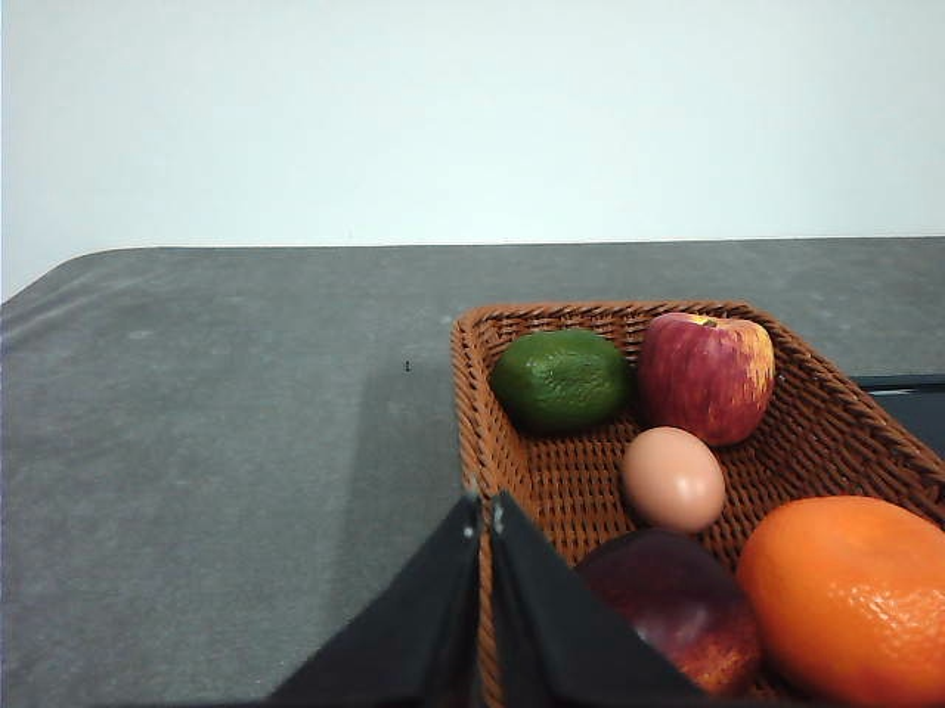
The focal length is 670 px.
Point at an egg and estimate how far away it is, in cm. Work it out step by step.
Pixel: (672, 478)
Edge pixels: (633, 439), (714, 521)
Apparent span = sqrt((714 - 633)^2 + (521 - 439)^2) = 115 px
Physical span: about 5.1 cm
Depth = focal length * physical span / apparent span = 670 * 5.1 / 115 = 29.7 cm
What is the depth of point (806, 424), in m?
0.347
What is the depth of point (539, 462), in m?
0.362
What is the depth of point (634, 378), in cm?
38.3
